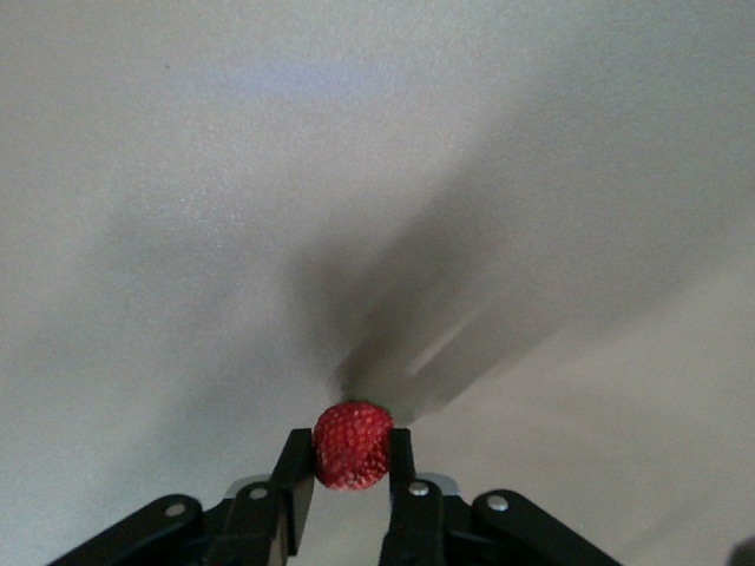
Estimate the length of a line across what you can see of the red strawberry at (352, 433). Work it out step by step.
Actual size: about 2.9 cm
Opposite edges: (352, 401), (352, 489)
Apparent size = 489 - 401 = 88 px
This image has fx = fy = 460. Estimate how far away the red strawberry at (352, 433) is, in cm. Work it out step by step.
Distance from the camera = focal length * actual size / apparent size = 460 * 2.9 / 88 = 15.2 cm
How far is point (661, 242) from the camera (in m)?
0.156
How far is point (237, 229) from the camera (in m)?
0.152
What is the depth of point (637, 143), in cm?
14.3
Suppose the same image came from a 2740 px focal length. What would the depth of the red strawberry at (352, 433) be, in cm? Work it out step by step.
Distance from the camera = focal length * actual size / apparent size = 2740 * 2.9 / 88 = 90.3 cm
